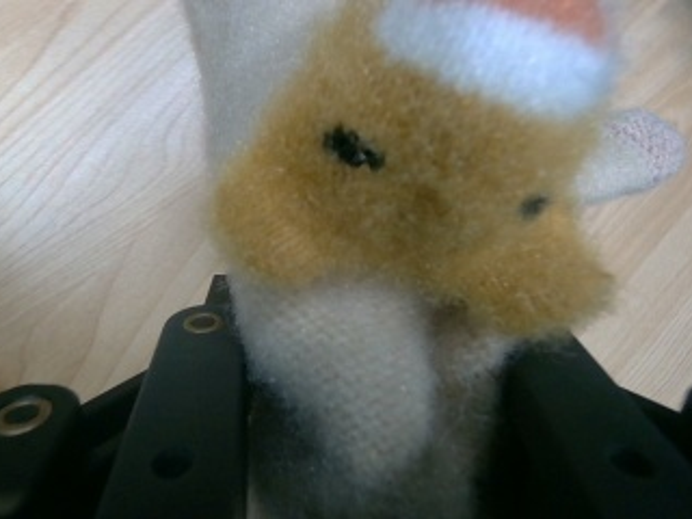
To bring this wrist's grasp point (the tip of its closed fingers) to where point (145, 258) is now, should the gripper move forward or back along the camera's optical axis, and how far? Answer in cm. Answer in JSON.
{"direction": "forward", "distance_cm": 8.3}

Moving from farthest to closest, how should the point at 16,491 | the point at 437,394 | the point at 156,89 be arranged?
1. the point at 156,89
2. the point at 437,394
3. the point at 16,491

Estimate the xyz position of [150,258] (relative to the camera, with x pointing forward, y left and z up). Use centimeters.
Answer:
(19.1, 8.3, 0.0)

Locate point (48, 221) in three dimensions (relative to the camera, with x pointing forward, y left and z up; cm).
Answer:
(18.3, 12.3, 1.6)

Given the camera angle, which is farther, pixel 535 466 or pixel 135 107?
pixel 135 107

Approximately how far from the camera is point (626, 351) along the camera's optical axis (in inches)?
9.72

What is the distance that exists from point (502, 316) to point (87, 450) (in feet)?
0.202

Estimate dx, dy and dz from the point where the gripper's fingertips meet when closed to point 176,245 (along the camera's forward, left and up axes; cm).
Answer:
(8.7, 6.8, 0.1)

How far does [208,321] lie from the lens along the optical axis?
0.082 m

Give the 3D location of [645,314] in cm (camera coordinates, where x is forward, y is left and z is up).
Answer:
(25.2, -15.2, -2.8)

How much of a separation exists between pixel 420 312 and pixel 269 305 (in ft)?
0.073

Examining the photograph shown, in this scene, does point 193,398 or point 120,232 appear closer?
point 193,398

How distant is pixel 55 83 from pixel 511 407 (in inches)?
8.40

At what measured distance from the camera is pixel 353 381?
2.64 inches

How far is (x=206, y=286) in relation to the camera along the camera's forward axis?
7.71 inches

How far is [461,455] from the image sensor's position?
71 millimetres

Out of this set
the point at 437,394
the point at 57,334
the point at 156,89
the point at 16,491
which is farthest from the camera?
the point at 156,89

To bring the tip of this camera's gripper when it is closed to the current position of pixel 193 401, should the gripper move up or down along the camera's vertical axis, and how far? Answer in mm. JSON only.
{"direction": "down", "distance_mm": 24}

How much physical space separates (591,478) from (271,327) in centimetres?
4.4

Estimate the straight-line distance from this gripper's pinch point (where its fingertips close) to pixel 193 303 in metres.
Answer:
0.107

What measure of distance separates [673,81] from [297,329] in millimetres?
300

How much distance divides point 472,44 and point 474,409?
0.050m

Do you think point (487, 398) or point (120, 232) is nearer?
point (487, 398)

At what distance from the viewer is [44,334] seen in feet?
0.583

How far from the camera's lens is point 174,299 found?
0.630 feet

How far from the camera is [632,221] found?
25.6 cm

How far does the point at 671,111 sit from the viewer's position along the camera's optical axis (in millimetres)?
272
